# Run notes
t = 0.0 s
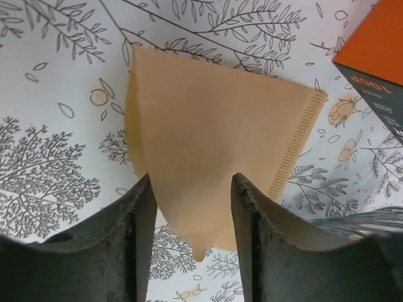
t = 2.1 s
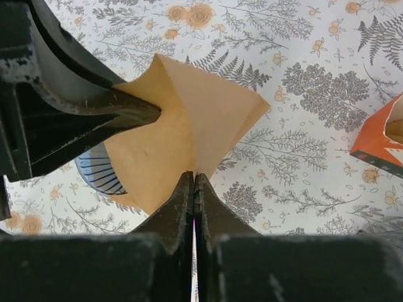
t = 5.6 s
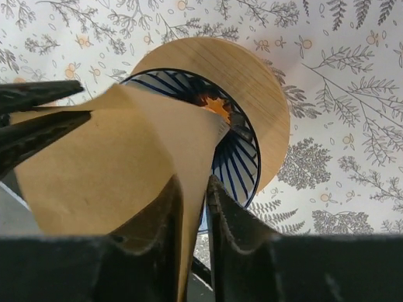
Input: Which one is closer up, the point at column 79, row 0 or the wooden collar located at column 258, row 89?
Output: the wooden collar located at column 258, row 89
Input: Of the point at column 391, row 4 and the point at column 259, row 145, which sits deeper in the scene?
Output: the point at column 391, row 4
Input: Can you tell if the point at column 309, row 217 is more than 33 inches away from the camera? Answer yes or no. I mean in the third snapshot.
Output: no
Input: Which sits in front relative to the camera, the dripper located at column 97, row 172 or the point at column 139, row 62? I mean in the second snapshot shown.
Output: the dripper located at column 97, row 172
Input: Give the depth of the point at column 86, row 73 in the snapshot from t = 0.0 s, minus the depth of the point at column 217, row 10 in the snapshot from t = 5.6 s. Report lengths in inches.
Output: -7 inches
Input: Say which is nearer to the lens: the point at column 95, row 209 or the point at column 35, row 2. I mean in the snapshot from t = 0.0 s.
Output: the point at column 35, row 2
